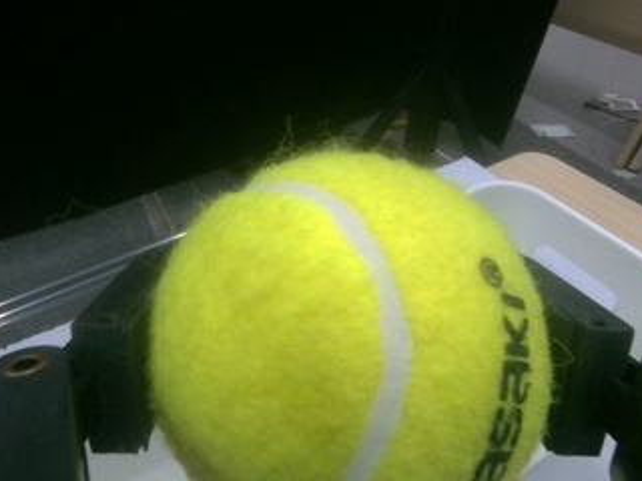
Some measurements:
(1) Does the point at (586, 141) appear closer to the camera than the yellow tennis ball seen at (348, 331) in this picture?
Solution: nope
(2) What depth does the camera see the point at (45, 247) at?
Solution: 117.3cm
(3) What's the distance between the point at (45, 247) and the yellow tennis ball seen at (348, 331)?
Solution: 136.7cm
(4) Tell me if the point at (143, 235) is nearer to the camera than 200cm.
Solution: yep
